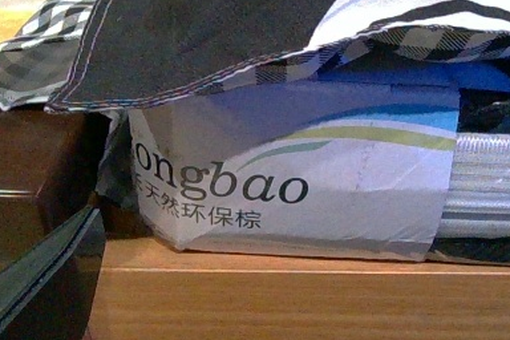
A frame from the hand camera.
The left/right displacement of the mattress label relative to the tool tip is 0.4 cm to the left.
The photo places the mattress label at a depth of 19.0 cm.
